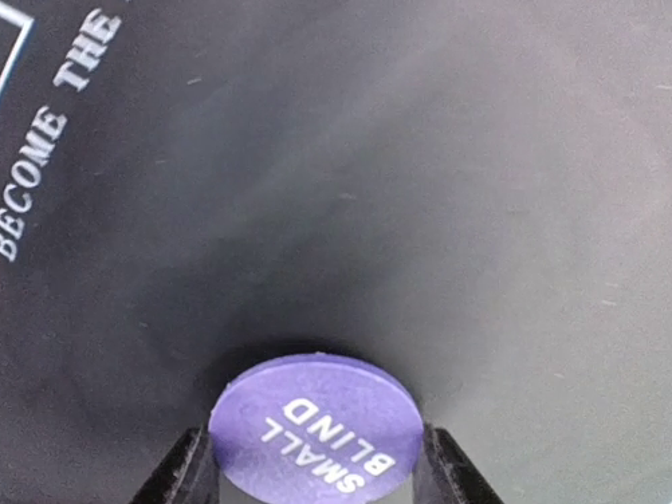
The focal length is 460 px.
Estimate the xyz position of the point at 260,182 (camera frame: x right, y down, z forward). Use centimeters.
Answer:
(-1.4, -1.3, 8.3)

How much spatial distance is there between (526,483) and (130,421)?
11.0 centimetres

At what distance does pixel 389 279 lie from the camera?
0.091 metres

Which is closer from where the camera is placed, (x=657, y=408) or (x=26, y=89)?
(x=26, y=89)

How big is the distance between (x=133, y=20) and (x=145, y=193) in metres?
0.033

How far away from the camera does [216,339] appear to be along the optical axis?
93mm

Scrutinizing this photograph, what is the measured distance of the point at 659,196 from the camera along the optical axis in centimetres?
9.0

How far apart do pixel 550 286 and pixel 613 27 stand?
0.058 meters

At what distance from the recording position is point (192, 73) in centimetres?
7.5

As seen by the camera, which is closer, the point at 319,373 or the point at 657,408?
the point at 319,373

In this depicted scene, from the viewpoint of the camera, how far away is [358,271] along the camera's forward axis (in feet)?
0.295

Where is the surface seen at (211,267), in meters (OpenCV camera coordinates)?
(-0.024, 0.003, 0.088)

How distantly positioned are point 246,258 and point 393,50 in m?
0.048

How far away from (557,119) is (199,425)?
4.09 inches

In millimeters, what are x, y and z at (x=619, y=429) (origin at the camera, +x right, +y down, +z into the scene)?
(85, 55, 113)

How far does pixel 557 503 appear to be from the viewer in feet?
0.400

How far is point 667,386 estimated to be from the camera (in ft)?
0.361

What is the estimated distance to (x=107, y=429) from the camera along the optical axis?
10.0cm

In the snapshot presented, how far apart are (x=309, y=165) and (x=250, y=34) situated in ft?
0.087

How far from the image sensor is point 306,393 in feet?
0.287

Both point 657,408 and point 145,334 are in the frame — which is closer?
point 145,334
